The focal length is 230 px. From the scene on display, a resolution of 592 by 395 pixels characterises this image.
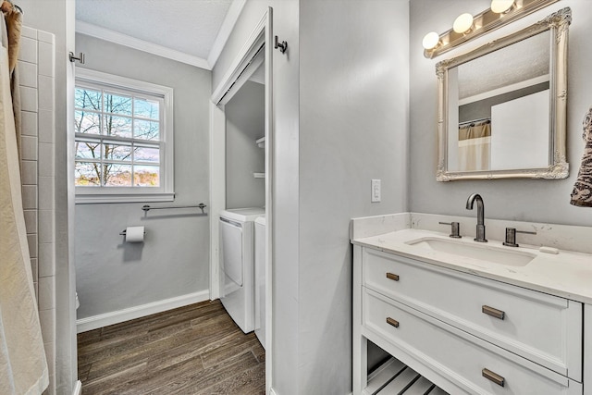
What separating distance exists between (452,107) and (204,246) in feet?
7.88

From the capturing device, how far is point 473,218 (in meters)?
1.27

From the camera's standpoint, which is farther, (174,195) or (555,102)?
(174,195)

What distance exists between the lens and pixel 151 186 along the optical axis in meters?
2.19

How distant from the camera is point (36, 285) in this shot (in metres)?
1.00

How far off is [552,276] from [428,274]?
34 cm

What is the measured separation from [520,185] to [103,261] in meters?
2.95

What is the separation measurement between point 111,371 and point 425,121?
2.57m

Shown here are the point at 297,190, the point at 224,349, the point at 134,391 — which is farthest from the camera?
the point at 224,349

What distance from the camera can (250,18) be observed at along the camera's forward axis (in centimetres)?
150

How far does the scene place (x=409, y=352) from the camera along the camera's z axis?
951 mm

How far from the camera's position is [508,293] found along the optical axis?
703 mm

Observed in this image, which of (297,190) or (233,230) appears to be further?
(233,230)

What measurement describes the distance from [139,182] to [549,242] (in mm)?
2867

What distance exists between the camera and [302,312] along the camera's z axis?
1.03 metres

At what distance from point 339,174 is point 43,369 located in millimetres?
1389

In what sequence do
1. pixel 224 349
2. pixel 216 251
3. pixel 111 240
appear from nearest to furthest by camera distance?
pixel 224 349 → pixel 111 240 → pixel 216 251

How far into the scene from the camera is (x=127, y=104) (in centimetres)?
211

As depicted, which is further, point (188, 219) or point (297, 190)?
point (188, 219)

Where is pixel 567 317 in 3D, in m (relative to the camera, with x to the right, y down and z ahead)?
(0.71, 0.32, 0.60)

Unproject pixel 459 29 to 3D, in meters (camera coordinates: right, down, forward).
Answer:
(0.89, -0.92, 1.25)

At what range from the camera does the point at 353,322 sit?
118 centimetres

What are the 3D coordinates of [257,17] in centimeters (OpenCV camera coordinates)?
(-23, -110, 139)
